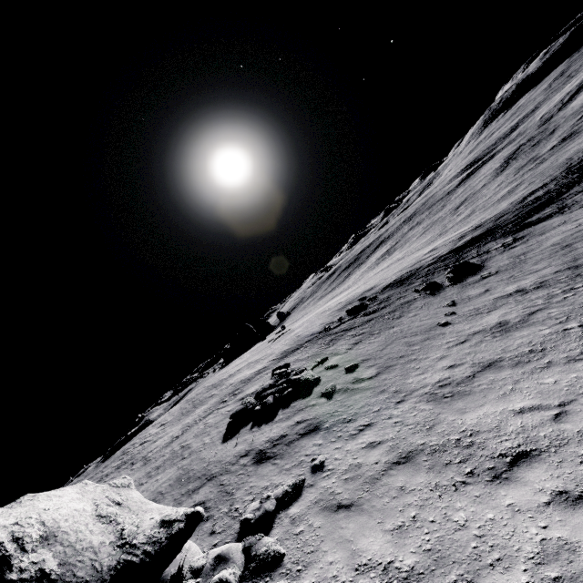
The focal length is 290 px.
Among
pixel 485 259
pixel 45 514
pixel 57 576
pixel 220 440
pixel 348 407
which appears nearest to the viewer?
pixel 57 576

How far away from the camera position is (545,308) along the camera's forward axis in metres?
10.7

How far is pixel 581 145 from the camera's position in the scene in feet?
103

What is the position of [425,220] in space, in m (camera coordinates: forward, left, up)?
(68.50, -31.57, 16.59)

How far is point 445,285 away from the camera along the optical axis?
2012 centimetres

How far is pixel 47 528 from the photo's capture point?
5477 mm

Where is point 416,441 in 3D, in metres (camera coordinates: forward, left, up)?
(7.12, -3.06, -3.66)

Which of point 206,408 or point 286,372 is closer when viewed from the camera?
point 286,372

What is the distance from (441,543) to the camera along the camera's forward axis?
4547 millimetres

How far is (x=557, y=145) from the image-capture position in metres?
38.5

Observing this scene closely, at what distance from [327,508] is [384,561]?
189 cm

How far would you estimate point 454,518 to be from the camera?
482 centimetres

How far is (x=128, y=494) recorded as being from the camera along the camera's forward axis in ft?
25.5

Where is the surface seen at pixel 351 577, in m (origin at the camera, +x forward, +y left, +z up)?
(4.73, -0.97, -4.64)

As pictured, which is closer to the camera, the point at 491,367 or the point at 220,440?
the point at 491,367

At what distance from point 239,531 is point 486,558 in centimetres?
542

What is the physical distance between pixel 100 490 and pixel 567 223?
87.4ft

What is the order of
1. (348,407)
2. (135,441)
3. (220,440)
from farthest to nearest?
(135,441) → (220,440) → (348,407)

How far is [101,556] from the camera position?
217 inches

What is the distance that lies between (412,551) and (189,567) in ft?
15.2

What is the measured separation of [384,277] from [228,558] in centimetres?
3171

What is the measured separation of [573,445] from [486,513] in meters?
1.99
